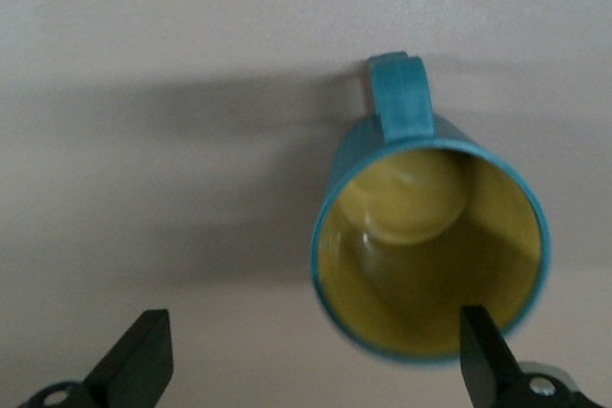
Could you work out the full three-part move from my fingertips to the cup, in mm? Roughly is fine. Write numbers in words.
Right by fifty-two millimetres, up by two millimetres and forward by eighty-five millimetres
